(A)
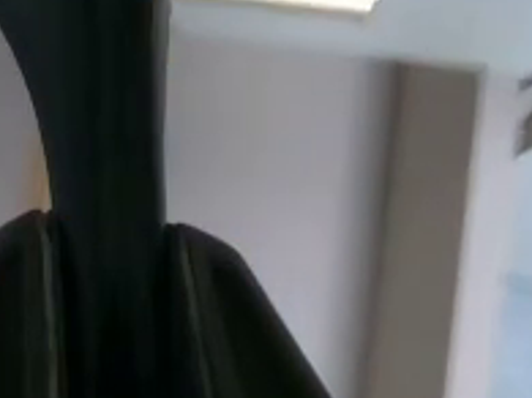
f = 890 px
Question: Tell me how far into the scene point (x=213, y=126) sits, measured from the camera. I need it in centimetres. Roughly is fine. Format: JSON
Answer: {"estimate_cm": 56}

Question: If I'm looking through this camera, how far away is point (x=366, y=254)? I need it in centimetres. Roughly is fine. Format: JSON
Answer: {"estimate_cm": 56}

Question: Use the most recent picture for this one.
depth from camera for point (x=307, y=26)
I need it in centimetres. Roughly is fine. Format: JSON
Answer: {"estimate_cm": 40}

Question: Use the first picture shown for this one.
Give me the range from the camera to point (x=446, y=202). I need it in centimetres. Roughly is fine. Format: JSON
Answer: {"estimate_cm": 47}

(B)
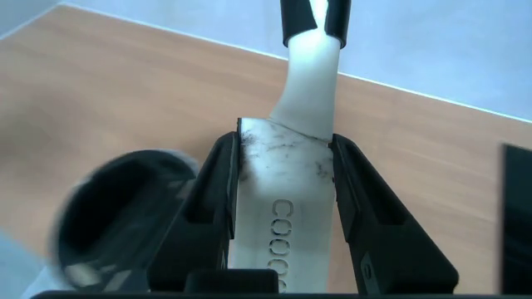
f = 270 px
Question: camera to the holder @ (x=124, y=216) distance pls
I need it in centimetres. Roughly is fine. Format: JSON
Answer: {"estimate_cm": 27}

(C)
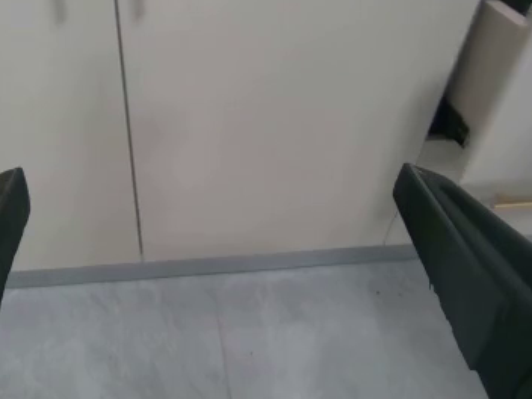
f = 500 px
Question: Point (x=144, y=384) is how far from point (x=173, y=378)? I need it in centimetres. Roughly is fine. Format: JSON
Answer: {"estimate_cm": 5}

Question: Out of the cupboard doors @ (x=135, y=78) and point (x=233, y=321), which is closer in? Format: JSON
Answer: {"estimate": "cupboard doors @ (x=135, y=78)"}

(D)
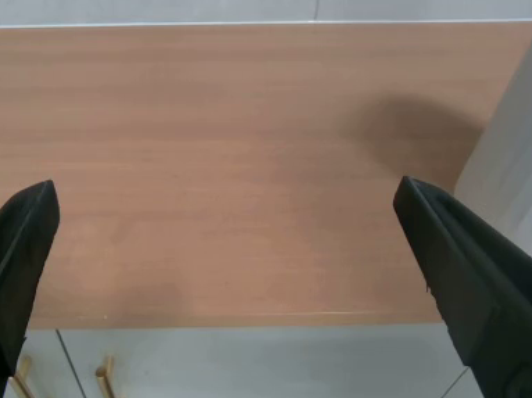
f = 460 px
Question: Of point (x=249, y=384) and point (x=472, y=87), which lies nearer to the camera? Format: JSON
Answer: {"estimate": "point (x=249, y=384)"}

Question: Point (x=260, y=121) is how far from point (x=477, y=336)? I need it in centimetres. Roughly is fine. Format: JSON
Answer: {"estimate_cm": 50}

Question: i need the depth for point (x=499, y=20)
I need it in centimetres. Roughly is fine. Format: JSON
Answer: {"estimate_cm": 91}

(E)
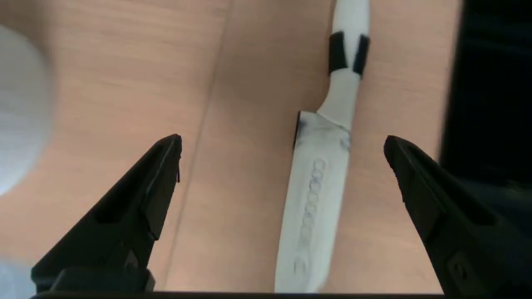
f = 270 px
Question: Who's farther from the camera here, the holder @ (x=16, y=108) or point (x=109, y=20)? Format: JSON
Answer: {"estimate": "point (x=109, y=20)"}

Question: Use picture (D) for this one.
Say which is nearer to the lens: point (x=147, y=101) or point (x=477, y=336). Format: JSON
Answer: {"estimate": "point (x=477, y=336)"}

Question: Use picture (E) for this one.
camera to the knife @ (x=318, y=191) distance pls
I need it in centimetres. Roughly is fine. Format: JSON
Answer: {"estimate_cm": 22}

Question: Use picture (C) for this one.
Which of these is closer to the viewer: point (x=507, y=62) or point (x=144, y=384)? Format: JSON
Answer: {"estimate": "point (x=507, y=62)"}

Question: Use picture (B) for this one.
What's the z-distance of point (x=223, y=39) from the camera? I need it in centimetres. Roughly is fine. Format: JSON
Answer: {"estimate_cm": 74}

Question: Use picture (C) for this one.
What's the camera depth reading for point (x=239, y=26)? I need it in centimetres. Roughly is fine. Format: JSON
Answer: {"estimate_cm": 56}

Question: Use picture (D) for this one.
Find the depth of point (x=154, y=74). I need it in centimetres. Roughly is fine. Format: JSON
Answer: {"estimate_cm": 66}

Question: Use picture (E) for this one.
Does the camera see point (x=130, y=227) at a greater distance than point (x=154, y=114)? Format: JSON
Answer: {"estimate": false}

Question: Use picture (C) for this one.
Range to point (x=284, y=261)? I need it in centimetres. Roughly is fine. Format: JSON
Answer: {"estimate_cm": 98}

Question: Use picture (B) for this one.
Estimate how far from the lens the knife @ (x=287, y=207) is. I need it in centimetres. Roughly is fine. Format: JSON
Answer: {"estimate_cm": 13}

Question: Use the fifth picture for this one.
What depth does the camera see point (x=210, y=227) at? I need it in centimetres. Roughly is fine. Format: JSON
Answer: {"estimate_cm": 23}

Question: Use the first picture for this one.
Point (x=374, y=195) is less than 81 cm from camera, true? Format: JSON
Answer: {"estimate": true}

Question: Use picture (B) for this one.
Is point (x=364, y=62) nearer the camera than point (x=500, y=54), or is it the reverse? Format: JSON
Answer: {"estimate": "point (x=500, y=54)"}

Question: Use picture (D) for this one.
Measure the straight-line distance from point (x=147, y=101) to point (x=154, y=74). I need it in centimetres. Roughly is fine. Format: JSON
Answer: {"estimate_cm": 8}

